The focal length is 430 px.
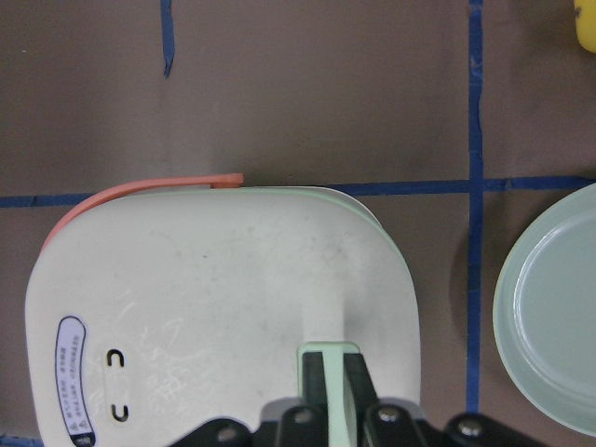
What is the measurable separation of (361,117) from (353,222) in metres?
0.18

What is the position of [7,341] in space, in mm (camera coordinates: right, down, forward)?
(-279, 113, 412)

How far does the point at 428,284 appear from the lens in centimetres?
35.4

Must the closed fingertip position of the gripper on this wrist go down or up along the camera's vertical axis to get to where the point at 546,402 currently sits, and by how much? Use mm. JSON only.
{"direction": "down", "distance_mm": 81}

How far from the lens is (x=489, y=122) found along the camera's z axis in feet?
1.09

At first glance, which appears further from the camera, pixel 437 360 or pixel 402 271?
pixel 437 360

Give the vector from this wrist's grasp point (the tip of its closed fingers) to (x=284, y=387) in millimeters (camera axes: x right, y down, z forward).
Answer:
(-18, 12, 24)

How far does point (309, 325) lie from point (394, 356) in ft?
0.13

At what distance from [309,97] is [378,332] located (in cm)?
22.7

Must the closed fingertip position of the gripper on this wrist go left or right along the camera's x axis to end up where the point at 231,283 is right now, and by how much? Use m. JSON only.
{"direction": "left", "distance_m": 0.041}

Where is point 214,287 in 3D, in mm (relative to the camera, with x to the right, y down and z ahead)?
(-36, 27, 184)

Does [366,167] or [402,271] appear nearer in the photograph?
[402,271]

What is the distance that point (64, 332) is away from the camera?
0.637 ft

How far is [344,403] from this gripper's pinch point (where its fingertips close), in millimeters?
9

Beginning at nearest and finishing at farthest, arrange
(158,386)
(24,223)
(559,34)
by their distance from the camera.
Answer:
(158,386) < (559,34) < (24,223)

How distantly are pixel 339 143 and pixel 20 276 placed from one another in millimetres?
318

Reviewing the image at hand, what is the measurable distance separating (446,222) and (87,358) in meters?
0.27

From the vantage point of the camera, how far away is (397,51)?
337 millimetres

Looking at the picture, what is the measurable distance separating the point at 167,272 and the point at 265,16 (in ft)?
0.82

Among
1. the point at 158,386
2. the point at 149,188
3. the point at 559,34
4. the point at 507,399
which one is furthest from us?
the point at 507,399

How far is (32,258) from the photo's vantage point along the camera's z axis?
39.9cm

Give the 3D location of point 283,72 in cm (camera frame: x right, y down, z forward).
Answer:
(-1.3, -12.3, 35.2)

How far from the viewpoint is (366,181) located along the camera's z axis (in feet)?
1.15

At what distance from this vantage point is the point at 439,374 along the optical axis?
14.23 inches

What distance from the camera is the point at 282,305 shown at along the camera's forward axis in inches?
7.13

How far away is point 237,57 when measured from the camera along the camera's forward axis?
356 mm

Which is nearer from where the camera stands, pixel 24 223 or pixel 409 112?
pixel 409 112
